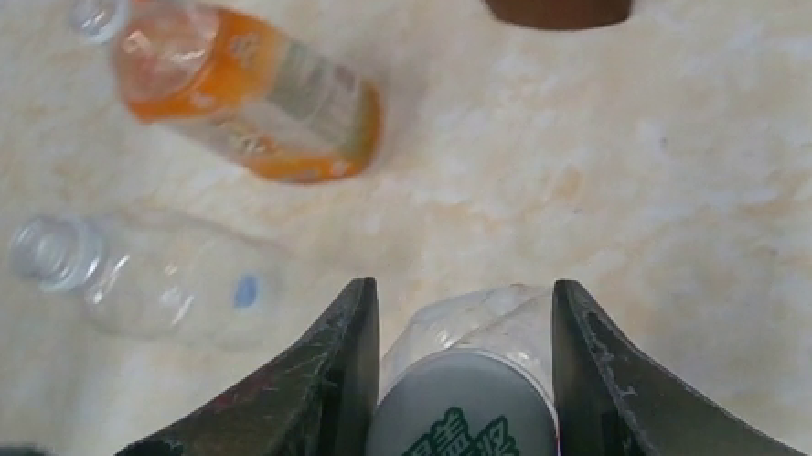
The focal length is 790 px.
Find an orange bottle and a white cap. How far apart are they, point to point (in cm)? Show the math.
Orange bottle: at (222, 77), depth ~ 40.3 cm
White cap: at (103, 0), depth ~ 37.9 cm
Difference across the image ~ 6.0 cm
Depth difference = 40.3 - 37.9 = 2.4 cm
Distance = sqrt(difference across the image**2 + depth difference**2) = sqrt(6.0**2 + 2.4**2) = 6.5 cm
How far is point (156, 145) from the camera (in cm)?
62.8
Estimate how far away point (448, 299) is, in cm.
46.4
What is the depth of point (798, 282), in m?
0.377
